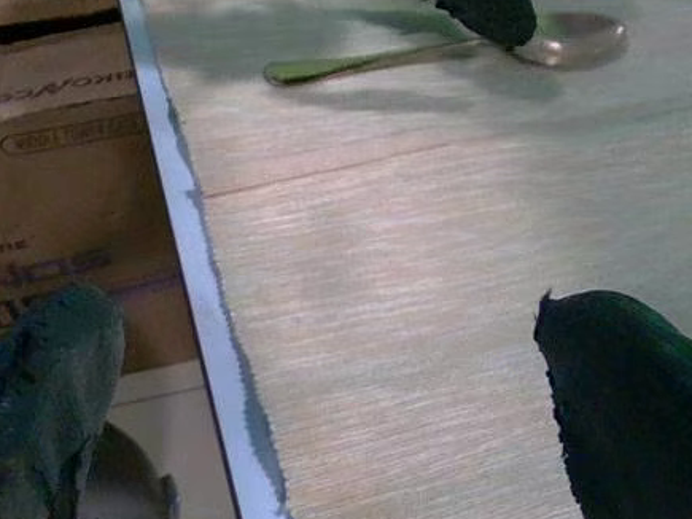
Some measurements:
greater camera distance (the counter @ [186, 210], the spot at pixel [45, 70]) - the spot at pixel [45, 70]
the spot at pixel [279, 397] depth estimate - 0.219 metres
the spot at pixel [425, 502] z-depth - 0.203 metres
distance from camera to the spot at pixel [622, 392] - 0.081 metres
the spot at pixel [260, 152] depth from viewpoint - 0.290 metres
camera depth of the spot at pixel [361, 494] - 0.202 metres
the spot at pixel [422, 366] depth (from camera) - 0.231 metres
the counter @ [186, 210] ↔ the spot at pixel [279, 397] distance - 0.097 metres
